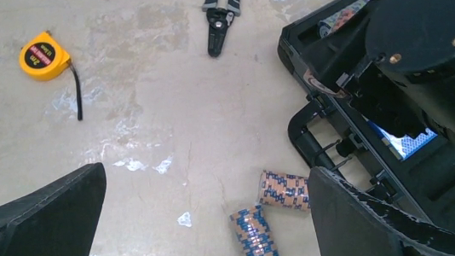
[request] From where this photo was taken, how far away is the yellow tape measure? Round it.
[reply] 48 centimeters
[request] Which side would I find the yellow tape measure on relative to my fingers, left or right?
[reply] Left
